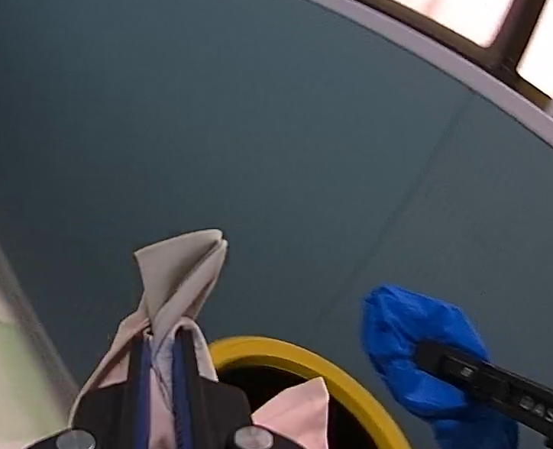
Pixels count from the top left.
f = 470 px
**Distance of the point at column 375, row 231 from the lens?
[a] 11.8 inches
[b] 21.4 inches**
[b]

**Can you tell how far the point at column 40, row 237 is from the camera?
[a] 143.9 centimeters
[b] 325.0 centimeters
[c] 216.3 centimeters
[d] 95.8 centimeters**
[d]

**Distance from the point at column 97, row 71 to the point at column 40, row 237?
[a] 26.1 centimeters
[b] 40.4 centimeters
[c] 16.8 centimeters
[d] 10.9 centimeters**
[b]

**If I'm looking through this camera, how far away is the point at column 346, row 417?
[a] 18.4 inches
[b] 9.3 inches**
[a]

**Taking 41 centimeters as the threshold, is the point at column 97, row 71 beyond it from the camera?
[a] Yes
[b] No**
[a]

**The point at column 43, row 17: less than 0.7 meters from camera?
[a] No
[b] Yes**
[a]

